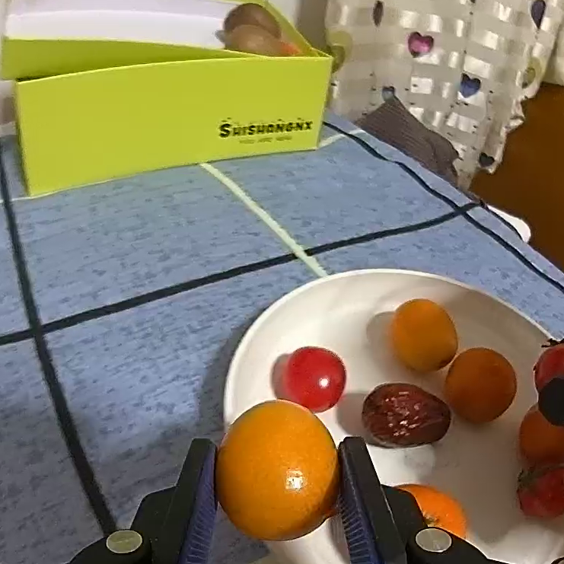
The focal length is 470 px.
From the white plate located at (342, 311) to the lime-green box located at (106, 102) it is 232 mm.
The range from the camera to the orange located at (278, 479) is 102 mm.
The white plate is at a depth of 245 mm.
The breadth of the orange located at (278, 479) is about 29 mm.
